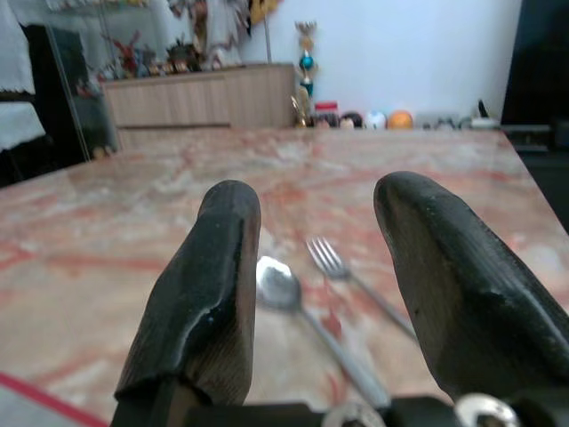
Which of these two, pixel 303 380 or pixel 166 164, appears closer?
pixel 303 380

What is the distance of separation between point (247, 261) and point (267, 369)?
0.612 ft

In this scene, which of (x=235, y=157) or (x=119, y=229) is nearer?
(x=119, y=229)

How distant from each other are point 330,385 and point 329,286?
0.336 ft

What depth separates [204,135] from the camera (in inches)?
39.97

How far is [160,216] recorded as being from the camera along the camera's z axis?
48.4 cm

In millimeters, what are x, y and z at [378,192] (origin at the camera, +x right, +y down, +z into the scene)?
(28, -4, 103)

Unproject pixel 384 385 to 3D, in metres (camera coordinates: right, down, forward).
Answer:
(0.062, 0.108, 0.211)

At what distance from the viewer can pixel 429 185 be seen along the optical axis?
0.274 ft

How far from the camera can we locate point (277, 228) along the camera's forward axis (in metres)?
0.422

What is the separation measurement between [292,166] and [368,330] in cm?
44.2

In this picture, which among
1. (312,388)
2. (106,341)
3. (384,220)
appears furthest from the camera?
(106,341)

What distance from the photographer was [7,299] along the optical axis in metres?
0.330

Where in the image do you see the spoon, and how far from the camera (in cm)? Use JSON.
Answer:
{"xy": [282, 286], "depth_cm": 29.4}

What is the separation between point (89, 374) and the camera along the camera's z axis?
237 millimetres

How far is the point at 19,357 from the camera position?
258 millimetres

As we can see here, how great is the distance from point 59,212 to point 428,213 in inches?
23.25

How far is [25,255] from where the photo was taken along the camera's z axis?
412 mm
